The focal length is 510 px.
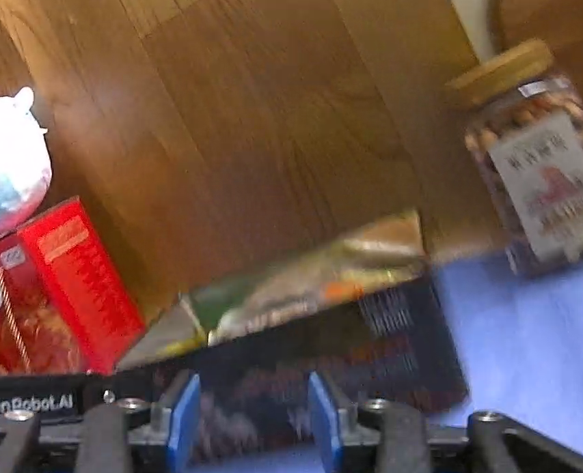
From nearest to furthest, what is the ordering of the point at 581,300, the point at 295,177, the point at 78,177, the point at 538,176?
the point at 581,300, the point at 538,176, the point at 295,177, the point at 78,177

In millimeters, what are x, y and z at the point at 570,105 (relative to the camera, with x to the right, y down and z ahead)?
(186, -89, 295)

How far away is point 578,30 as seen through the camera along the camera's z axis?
339 millimetres

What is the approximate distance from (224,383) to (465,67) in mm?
307

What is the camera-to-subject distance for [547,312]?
291mm

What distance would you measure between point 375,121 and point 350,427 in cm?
36.1

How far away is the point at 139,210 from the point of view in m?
0.524

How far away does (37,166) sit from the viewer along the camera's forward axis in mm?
461

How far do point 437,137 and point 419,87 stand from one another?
46mm

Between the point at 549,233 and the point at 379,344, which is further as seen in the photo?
the point at 549,233

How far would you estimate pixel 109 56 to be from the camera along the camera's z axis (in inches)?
18.13

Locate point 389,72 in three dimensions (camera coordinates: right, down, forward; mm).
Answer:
(82, -137, 404)

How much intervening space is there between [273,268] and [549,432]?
24.8 cm

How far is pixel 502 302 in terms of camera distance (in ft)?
1.094

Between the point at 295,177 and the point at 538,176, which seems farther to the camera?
the point at 295,177

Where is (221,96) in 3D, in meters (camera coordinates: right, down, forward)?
(-0.063, -0.128, 0.450)

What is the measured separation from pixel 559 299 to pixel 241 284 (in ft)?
0.791

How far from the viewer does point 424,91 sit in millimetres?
405

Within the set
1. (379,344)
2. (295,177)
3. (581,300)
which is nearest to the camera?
(379,344)

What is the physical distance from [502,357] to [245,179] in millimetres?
293

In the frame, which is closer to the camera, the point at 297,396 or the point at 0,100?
the point at 297,396

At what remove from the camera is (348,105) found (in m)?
0.426

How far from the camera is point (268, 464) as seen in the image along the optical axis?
0.276 metres
